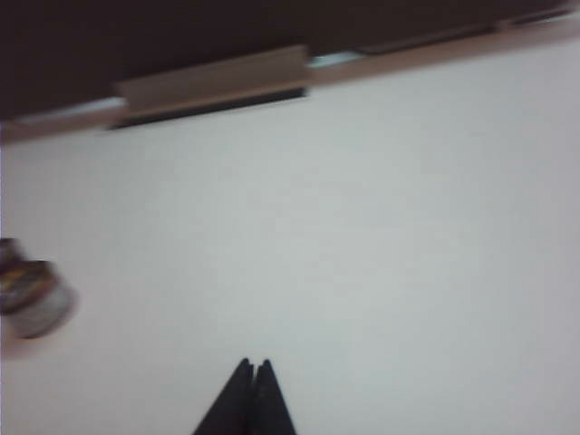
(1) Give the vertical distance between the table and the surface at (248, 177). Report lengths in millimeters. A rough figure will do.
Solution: It's 0 mm up.
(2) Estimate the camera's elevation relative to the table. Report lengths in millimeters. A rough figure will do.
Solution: The camera is at 214 mm.
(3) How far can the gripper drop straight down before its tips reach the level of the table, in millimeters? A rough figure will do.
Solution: I'd estimate 134 mm.
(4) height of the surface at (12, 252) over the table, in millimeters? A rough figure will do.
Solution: It's 32 mm up.
